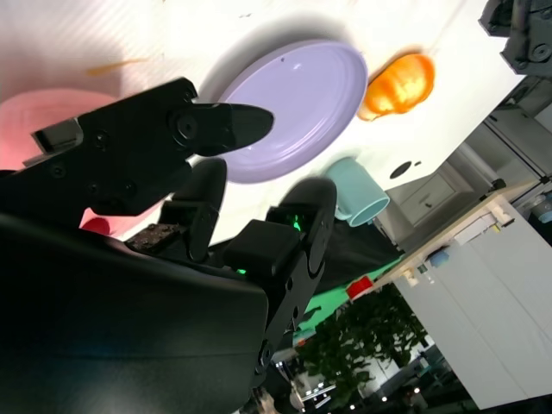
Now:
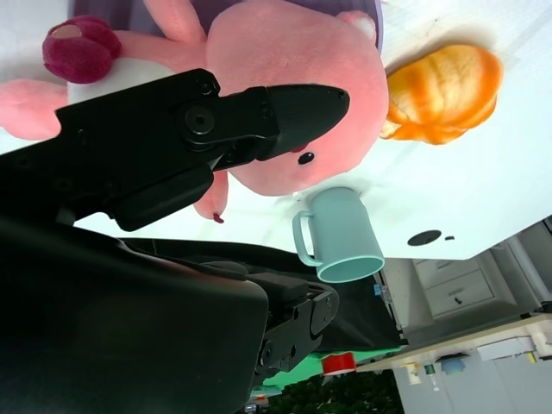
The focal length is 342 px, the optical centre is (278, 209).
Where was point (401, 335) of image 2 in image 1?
[398, 248]
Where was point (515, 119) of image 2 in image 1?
[444, 78]
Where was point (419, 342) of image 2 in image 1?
[409, 250]
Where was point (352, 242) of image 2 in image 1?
[366, 194]
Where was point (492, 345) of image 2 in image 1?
[464, 230]
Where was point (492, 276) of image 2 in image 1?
[449, 175]
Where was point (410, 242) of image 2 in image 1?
[391, 177]
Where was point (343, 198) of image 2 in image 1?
[347, 166]
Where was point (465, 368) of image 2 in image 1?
[449, 257]
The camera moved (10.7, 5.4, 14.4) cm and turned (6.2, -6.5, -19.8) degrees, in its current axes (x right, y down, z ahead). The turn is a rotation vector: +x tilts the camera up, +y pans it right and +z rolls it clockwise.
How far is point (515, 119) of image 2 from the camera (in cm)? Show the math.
Match in image 1: (444, 78)
Lens distortion: small
Corrected for the turn = (444, 78) rotated by (-6.2, 6.5, 19.8) degrees = (520, 183)
Shift in y = 183 − 119 = 64 px
Pixels from centre = 183 − 209 = -26 px
Depth = (focal length × move down − pixels from centre × move ahead) / shift = (342 × 5.4 − (-26) × 14.4) / 64 = (1846.8 − (-374.4)) / 64 = 2221.2 / 64 = 34.7 cm
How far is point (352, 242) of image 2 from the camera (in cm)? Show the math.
Match in image 1: (366, 194)
Lens distortion: small
Corrected for the turn = (366, 194) rotated by (-6.2, 6.5, 19.8) degrees = (402, 269)
Shift in x = 402 − 352 = 50 px
Pixels from centre = 402 − 278 = 124 px
Depth = (focal length × move right − pixels from centre × move ahead) / shift = (342 × 10.7 − 124 × 14.4) / 50 = (3659.4 − 1785.6) / 50 = 1873.8 / 50 = 37.5 cm
